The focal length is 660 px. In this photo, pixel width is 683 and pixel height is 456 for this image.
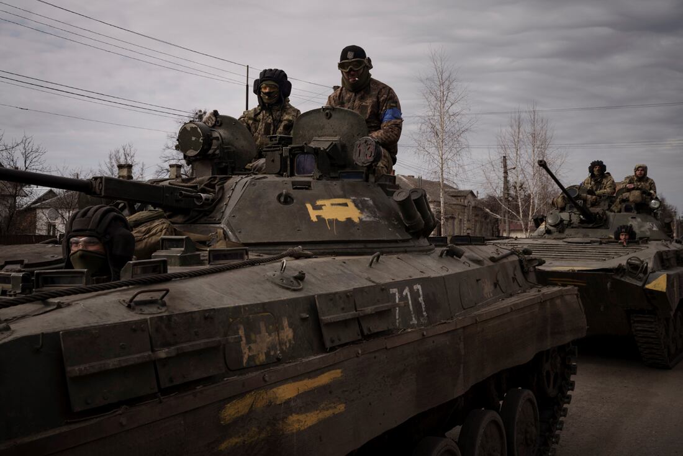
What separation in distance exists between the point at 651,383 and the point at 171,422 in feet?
30.9

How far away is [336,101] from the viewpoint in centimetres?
856

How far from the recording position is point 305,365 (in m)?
3.83

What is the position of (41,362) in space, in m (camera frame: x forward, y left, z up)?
(2.73, 1.23, -0.55)

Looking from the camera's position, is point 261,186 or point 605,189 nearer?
point 261,186

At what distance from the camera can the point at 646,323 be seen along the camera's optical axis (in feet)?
35.8

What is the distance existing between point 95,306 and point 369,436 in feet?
6.68

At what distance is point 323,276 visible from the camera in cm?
453

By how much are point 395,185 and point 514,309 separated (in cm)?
172

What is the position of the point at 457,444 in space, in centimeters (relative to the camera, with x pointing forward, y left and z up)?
(577, -101, -188)

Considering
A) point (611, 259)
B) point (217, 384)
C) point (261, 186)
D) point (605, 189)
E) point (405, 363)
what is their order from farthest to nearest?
point (605, 189) > point (611, 259) > point (261, 186) > point (405, 363) > point (217, 384)

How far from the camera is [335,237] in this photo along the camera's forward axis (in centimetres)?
556

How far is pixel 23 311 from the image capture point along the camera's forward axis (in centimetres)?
297

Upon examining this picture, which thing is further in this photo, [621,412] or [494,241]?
[494,241]

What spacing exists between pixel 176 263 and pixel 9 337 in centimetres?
153

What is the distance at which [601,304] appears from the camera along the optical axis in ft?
36.6

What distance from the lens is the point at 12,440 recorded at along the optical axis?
253 centimetres

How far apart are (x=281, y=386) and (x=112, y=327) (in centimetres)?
108

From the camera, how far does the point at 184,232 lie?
544cm

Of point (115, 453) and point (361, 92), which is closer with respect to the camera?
point (115, 453)

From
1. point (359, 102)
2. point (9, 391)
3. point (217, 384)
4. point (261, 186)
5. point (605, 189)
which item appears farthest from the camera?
point (605, 189)

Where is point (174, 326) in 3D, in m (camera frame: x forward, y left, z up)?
(3.23, 0.81, -0.48)

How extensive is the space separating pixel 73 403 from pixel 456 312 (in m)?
3.65
